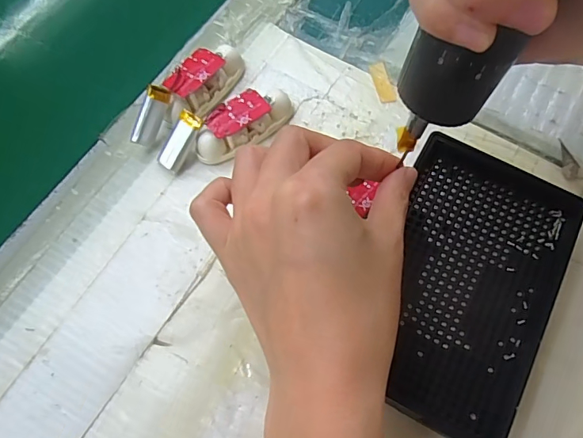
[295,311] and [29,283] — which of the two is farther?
[29,283]

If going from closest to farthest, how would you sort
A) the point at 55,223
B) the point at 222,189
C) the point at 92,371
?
the point at 222,189 < the point at 92,371 < the point at 55,223

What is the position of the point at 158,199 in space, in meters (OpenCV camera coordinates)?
(-0.075, -0.010, 0.259)

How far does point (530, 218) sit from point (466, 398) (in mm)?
103

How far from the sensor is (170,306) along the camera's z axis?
236 mm

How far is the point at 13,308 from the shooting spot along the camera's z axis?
0.769 feet

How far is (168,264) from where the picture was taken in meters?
0.245

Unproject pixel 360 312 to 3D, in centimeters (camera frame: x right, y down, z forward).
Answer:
(2.4, 3.2, 15.1)

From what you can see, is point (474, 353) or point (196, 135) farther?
point (196, 135)

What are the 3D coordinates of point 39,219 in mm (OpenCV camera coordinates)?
(-138, 0, 255)

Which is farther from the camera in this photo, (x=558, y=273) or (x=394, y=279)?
(x=558, y=273)

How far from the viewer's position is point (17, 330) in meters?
0.230

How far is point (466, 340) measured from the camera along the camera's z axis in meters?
0.210

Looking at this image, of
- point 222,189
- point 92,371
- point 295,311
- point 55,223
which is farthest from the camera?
point 55,223

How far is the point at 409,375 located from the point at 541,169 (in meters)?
0.153

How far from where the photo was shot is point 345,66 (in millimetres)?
294

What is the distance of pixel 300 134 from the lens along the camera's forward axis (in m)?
0.195

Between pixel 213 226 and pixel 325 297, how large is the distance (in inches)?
2.66

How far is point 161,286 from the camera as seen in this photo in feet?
0.788

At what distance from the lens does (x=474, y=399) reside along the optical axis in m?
0.199

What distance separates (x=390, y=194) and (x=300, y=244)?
6.0 centimetres

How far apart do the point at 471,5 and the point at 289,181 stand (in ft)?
0.255

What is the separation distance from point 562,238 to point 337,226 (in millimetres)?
146
